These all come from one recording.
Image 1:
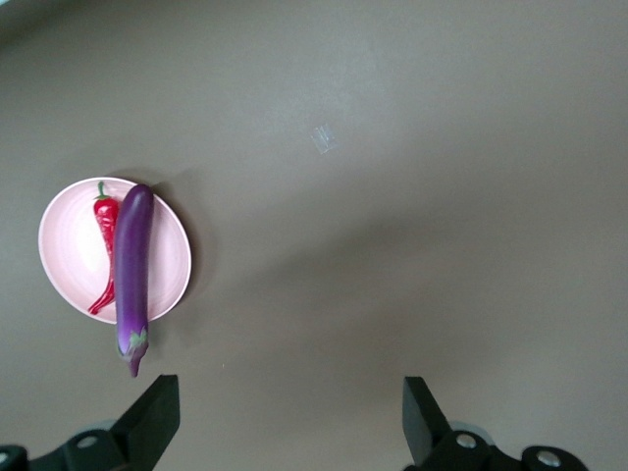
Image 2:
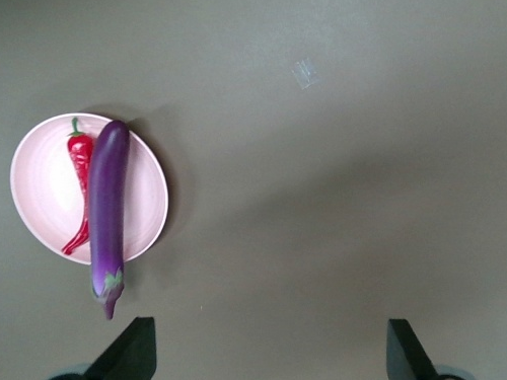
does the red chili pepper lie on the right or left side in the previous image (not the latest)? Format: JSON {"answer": "left"}
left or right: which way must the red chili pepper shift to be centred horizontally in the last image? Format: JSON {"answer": "right"}
